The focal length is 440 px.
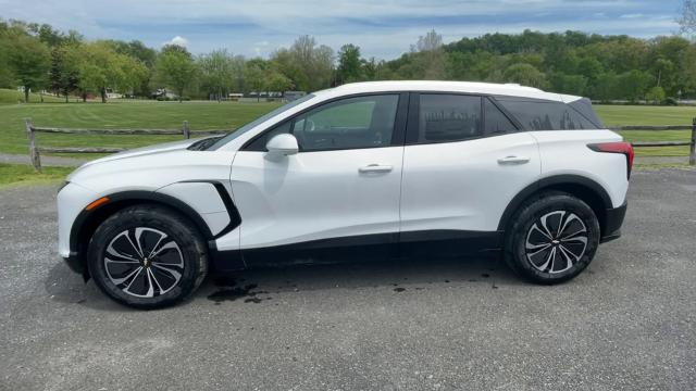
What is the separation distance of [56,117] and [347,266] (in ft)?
131

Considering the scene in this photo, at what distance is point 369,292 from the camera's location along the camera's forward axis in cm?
351

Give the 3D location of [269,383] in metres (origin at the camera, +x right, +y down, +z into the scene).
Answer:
(-0.43, 1.03, 2.40)

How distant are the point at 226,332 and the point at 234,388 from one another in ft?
1.98

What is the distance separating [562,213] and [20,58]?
3702 inches

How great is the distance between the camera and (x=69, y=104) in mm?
64062

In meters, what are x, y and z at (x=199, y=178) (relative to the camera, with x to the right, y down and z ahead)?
(-1.05, -0.12, 3.13)

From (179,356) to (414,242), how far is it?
180 centimetres

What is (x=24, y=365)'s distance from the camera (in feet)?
8.43

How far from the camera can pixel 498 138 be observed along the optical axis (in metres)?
3.45

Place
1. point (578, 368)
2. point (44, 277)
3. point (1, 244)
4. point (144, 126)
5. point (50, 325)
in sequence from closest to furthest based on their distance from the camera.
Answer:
point (578, 368), point (50, 325), point (44, 277), point (1, 244), point (144, 126)

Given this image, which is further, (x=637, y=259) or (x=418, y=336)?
(x=637, y=259)

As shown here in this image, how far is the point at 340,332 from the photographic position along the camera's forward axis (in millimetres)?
2912

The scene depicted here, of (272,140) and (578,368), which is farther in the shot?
(272,140)

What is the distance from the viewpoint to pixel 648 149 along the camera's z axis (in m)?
17.8

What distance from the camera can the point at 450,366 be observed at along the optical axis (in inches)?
100

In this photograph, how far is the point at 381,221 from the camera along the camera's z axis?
3322 millimetres

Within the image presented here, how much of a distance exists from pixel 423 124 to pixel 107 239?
2.44 metres

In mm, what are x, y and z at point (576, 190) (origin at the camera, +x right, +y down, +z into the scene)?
(1892, -40, 3646)

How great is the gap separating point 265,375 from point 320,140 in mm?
1688

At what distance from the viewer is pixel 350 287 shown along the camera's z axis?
3.62m

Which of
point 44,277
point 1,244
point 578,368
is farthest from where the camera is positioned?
point 1,244

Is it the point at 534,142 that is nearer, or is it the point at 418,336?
the point at 418,336
